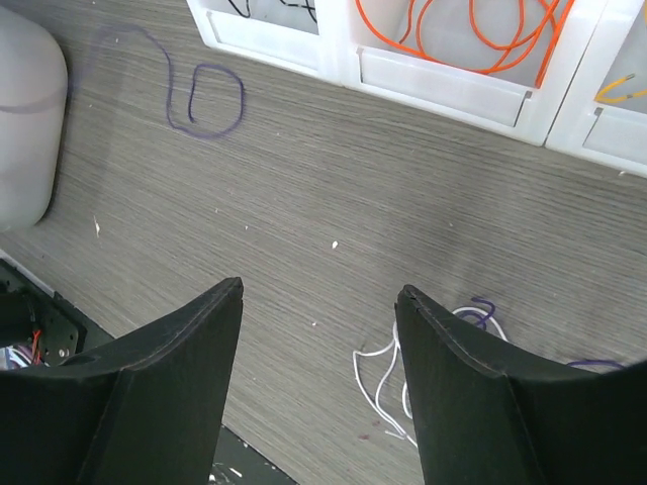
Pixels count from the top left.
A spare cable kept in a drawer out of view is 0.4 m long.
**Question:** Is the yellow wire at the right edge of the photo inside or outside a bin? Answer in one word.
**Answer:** Inside

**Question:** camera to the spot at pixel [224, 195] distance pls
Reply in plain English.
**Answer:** The depth is 33.0 cm.

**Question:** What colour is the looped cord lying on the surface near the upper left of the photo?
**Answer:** purple

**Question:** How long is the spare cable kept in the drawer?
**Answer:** The spare cable in the drawer is 0.4 m long.

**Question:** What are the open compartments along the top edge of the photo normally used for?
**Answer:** storing and sorting small items

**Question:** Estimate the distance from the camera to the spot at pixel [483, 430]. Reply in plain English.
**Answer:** It's 6.9 cm away.

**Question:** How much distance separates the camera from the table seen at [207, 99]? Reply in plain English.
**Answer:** Looks like 33.3 cm.

